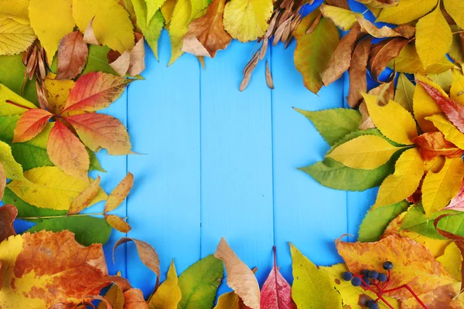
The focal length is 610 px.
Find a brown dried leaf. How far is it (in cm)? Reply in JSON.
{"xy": [358, 73], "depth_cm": 66.9}
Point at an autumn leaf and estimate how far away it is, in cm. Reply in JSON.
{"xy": [402, 260], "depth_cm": 66.2}
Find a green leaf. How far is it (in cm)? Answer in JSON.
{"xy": [79, 228], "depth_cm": 67.6}
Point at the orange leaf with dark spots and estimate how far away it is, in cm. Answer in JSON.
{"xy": [94, 92], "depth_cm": 67.4}
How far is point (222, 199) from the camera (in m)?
0.686
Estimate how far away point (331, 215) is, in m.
0.686
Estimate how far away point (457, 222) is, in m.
0.666
